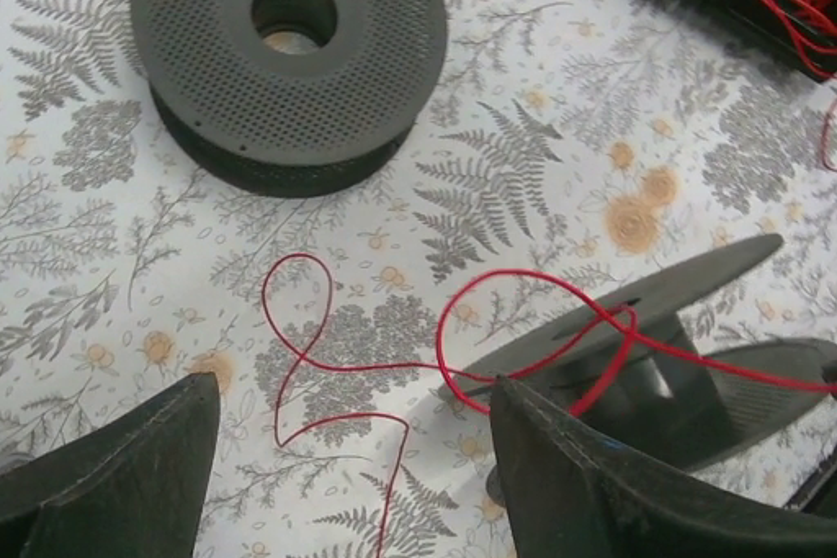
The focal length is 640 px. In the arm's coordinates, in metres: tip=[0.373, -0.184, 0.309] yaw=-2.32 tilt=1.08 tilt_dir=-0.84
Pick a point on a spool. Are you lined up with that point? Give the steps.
Spool: pixel (286, 123)
Where the gripper would land if lowered straight down: (283, 421)
Offset right in the picture ≈ -0.008 m
Offset up in the picture ≈ 0.176 m
Picture right, in the arm's axes = (cos(yaw), sin(yaw)) = (cos(-2.32), sin(-2.32)) = (-0.681, -0.732)
Picture up, in the arm's axes = (-sin(yaw), cos(yaw)) = (0.732, -0.681)
Move = offset right · picture right + offset up · picture up = -0.008 · (-0.681, -0.732) + 0.176 · (0.732, -0.681) = (0.134, -0.114) m
Goal = tip + move = (0.373, -0.184) + (0.134, -0.114) = (0.507, -0.298) m
Distance to move = √(0.134² + (-0.114)²) = 0.176 m
Lined up (within 0.02 m)? 0.176 ≥ 0.02, so no
